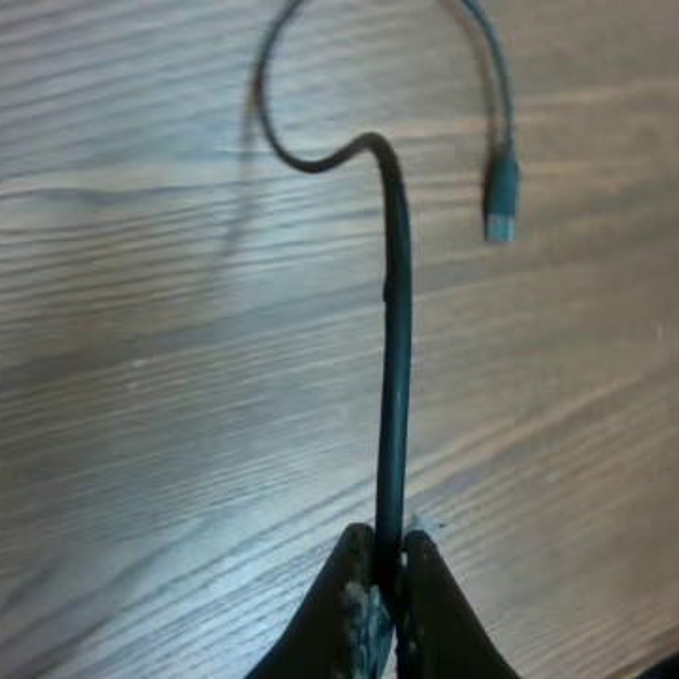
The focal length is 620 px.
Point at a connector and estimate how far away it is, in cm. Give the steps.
Position in the image: (504, 170)
Edge pixels: (497, 242), (505, 150)
Apparent size = sqrt((505 - 497)^2 + (242 - 150)^2) = 92 px
Real size: about 4.7 cm
Distance from the camera = focal length * real size / apparent size = 620 * 4.7 / 92 = 31.7 cm
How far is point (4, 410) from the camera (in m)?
0.25
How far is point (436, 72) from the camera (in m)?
0.29
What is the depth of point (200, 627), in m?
0.30
